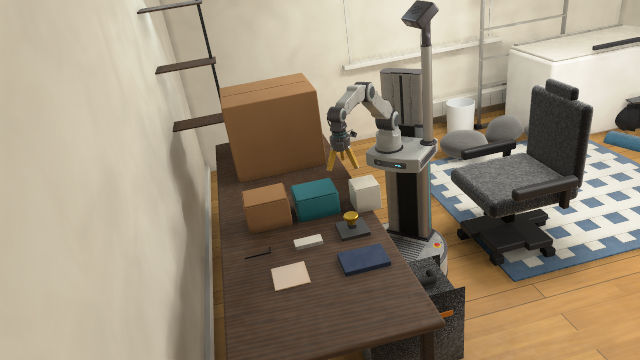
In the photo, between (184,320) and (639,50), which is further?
(639,50)

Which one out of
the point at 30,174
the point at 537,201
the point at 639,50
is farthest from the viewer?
the point at 639,50

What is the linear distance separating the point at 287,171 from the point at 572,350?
5.903 ft

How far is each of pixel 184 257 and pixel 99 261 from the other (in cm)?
128.1

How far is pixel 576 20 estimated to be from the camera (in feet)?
16.178

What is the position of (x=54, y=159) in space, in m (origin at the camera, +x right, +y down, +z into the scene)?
(-0.665, -0.051, 1.151)

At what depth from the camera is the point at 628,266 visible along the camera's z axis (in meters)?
2.776

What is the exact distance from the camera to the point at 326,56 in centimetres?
450.9

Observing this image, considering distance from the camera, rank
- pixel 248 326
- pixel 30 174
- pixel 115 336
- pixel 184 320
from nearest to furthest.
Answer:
pixel 30 174, pixel 115 336, pixel 248 326, pixel 184 320

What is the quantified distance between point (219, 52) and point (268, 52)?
0.456 m

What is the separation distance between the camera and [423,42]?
2211 mm

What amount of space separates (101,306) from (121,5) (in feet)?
5.670

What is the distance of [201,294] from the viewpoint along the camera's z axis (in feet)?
9.311

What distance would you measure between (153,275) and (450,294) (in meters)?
1.309

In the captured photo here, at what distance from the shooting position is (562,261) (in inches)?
112.73

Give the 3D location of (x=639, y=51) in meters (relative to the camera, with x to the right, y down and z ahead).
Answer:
(2.827, -1.137, 4.067)

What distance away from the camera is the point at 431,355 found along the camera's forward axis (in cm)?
173.9

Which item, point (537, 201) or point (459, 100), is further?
point (459, 100)

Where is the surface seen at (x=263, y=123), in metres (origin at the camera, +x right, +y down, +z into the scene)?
(-0.326, -0.326, 2.651)

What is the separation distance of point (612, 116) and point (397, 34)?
2164 mm

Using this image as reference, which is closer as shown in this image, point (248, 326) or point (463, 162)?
point (248, 326)

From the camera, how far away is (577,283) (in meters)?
2.708

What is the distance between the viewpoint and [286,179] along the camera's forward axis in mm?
2750
